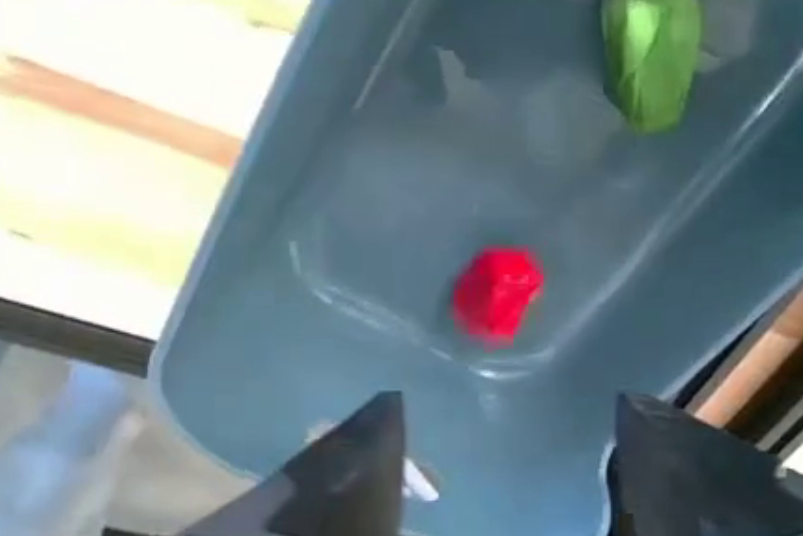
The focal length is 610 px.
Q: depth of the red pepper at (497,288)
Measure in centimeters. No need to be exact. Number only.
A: 21
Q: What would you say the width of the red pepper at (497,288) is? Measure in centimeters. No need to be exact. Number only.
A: 3
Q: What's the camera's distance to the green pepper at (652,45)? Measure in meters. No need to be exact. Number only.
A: 0.16
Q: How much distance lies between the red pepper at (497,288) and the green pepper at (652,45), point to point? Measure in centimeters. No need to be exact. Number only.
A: 9
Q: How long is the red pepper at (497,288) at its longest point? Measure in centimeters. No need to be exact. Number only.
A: 4
